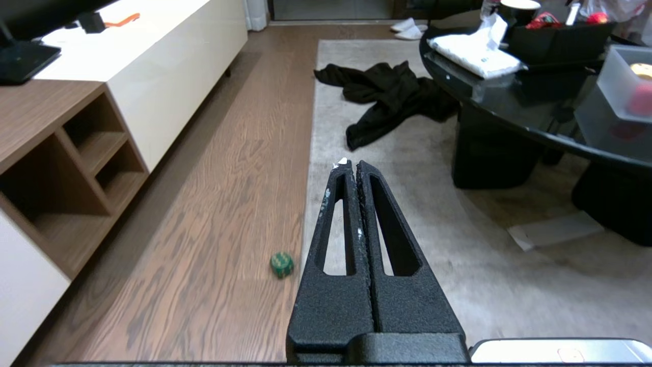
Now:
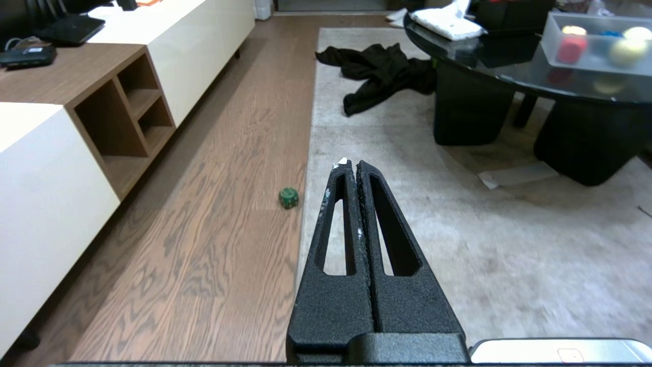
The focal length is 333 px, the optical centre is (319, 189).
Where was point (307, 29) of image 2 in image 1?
[305, 41]
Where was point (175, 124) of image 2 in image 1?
[148, 168]
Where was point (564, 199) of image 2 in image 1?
[616, 264]
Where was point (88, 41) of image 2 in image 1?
[35, 76]
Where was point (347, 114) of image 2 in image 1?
[351, 148]
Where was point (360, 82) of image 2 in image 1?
[365, 107]
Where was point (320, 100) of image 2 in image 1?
[320, 129]
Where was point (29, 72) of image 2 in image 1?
out of view
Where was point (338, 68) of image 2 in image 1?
[340, 89]
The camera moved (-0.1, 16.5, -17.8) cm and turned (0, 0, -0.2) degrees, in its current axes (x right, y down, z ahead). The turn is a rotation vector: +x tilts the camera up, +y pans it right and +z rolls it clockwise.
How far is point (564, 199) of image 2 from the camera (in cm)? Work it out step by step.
Same point in image 1: (616, 264)
Lens distortion: too large to triangulate
Depth ≈ 101.4 cm
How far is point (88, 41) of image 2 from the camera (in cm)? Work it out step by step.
Same point in image 1: (35, 76)
Lens distortion: small
With the camera's turn undone = (35, 76) rotated by (0, 0, 0.2) degrees = (35, 75)
Shift in x = 35 − 88 = -53 px
Pixels from centre = 35 − 319 = -284 px
Depth = (focal length × move right − pixels from centre × move ahead) / shift = (333 × (-0.1) − (-284) × (-17.8)) / (-53) = (-33.3 − 5055.2) / (-53) = -5088.5 / (-53) = 96.0 cm
